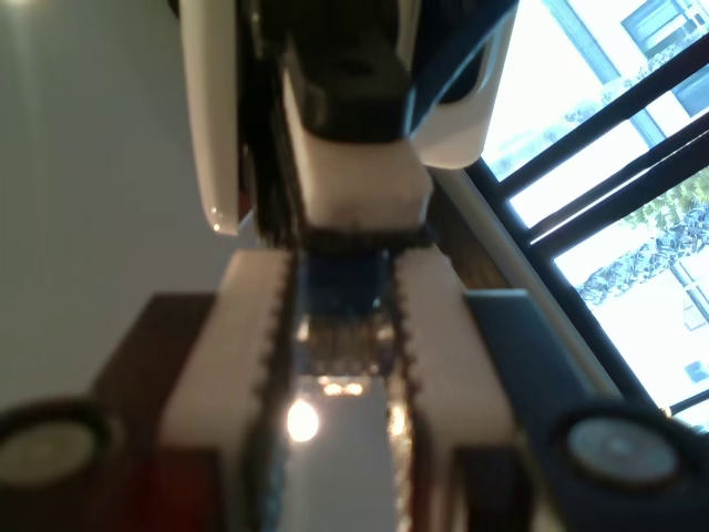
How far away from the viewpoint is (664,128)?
2.313 m

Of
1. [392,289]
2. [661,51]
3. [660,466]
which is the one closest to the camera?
[660,466]

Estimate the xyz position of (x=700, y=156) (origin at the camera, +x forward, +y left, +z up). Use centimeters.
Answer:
(227.9, -116.7, 38.0)

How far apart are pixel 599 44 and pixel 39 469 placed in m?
2.541

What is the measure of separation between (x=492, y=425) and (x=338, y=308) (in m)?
0.045

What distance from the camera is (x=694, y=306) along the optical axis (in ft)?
8.432

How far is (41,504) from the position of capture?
0.200 feet

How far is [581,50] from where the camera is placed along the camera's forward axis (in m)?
2.336

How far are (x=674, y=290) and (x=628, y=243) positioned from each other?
25.0cm

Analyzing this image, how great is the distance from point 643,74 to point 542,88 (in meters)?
0.325

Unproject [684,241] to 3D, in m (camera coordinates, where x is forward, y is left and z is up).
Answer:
(2.514, -1.227, 0.108)

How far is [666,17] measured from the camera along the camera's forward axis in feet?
7.360

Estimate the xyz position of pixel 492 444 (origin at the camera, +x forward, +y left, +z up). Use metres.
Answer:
(0.071, -0.015, -0.018)

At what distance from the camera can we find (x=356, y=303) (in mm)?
114

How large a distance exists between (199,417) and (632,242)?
271.4 cm

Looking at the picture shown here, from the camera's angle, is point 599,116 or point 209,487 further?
point 599,116

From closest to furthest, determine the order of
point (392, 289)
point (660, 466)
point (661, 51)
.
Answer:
1. point (660, 466)
2. point (392, 289)
3. point (661, 51)

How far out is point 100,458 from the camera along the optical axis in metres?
0.066

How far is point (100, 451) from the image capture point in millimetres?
66

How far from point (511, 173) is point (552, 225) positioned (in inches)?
9.67

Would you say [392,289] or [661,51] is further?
[661,51]

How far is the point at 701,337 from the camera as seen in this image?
2585mm

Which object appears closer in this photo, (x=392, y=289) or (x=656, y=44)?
(x=392, y=289)
